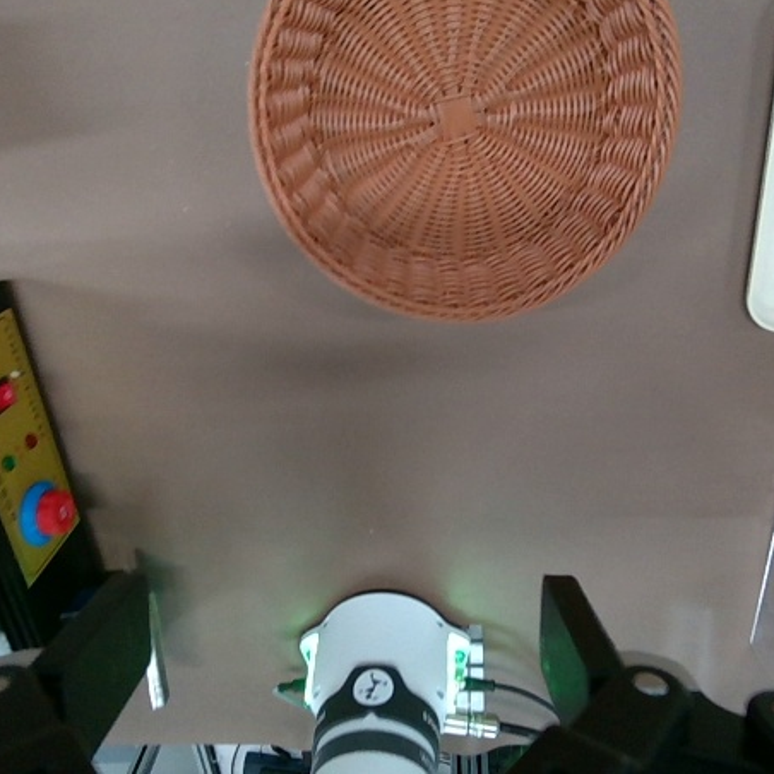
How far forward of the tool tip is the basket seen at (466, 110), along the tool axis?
36.3 cm
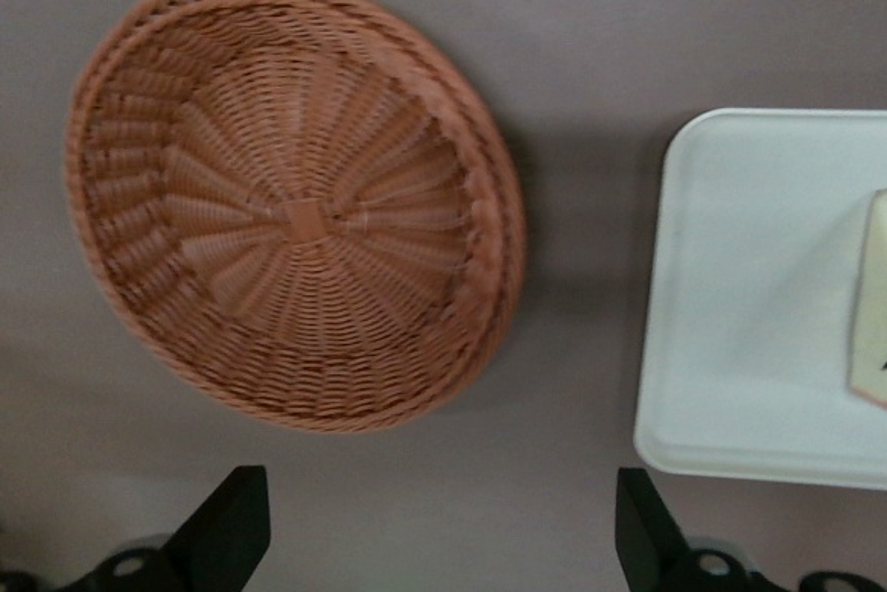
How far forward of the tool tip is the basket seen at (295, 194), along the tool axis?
24.8 cm
